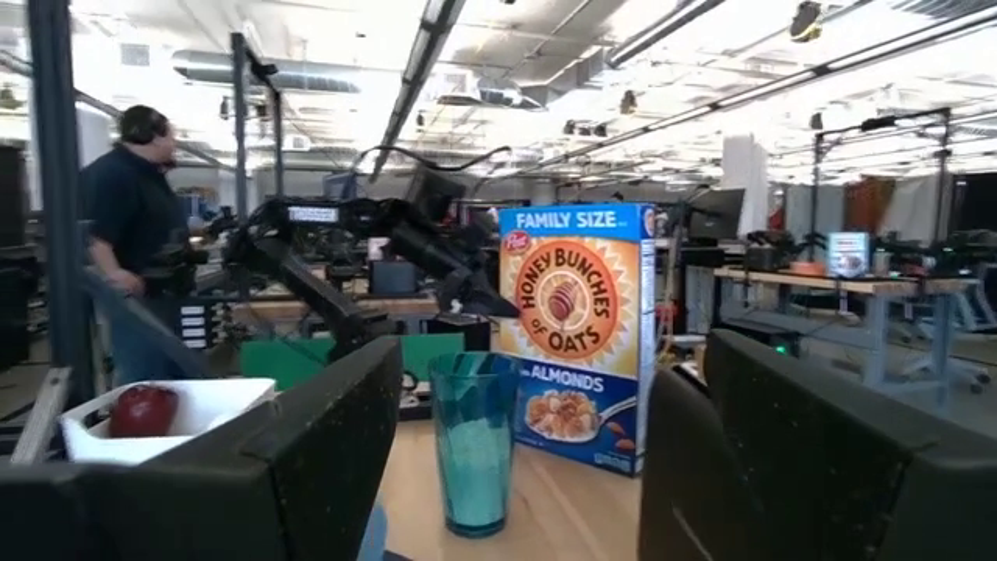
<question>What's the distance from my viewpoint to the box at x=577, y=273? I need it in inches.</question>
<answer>23.4 inches.</answer>
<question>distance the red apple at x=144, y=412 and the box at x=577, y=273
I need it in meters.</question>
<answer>0.548 meters.</answer>
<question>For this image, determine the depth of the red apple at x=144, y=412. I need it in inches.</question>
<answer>23.9 inches.</answer>
